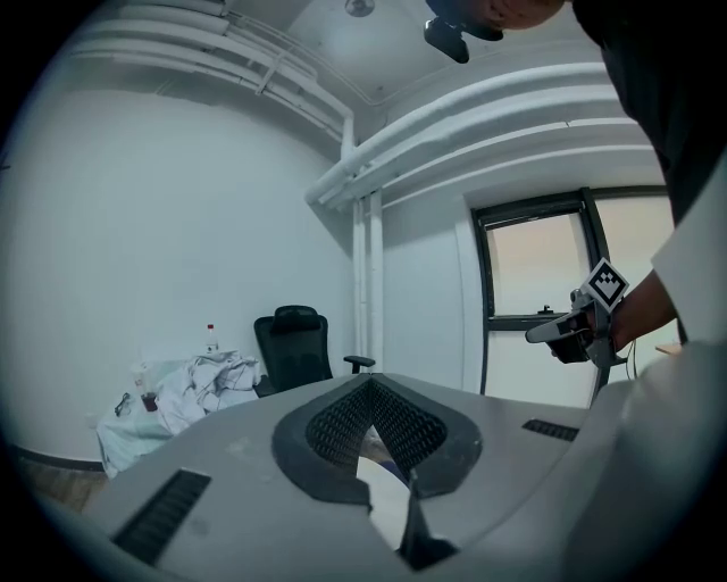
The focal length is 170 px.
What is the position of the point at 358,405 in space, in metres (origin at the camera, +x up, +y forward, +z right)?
(-0.067, 0.088, -0.003)

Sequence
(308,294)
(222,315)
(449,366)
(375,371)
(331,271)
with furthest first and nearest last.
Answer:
(331,271), (308,294), (375,371), (449,366), (222,315)

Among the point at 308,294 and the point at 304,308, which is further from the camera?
the point at 308,294

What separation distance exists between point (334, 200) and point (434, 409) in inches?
62.43

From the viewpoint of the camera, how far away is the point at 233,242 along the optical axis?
0.90m

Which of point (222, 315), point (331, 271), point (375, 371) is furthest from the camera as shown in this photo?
point (331, 271)

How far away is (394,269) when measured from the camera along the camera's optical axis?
133.3 cm

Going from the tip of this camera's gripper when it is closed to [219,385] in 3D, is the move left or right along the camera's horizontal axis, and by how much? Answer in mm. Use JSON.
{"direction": "left", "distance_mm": 569}

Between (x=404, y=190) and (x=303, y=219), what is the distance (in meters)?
0.87

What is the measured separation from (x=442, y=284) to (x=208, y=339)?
138.7cm

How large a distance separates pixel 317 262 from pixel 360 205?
59.2 centimetres

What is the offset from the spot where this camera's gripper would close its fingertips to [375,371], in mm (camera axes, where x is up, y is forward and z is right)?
(-512, 1020, 69)

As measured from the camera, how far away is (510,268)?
102.0 cm

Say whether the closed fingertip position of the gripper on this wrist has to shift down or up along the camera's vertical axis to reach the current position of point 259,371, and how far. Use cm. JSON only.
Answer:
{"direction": "down", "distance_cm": 29.6}

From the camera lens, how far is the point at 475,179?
2.963ft

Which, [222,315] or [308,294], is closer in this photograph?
[222,315]

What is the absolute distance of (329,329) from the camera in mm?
1435

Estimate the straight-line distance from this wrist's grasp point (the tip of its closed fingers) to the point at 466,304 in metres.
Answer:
1.05

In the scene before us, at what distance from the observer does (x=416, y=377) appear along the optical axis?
115.6 centimetres

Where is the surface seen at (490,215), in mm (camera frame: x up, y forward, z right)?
(565, 1056, 945)

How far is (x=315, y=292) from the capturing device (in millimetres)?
1350

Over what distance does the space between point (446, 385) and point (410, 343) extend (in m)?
0.39

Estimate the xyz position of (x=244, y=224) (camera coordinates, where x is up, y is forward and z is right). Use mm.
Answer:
(436, 956, -789)

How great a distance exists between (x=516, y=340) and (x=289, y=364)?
153.8cm

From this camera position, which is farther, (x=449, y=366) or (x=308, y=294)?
(x=308, y=294)

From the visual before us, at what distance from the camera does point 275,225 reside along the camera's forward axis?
1.12 meters

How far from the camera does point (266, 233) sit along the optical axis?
1.07 m
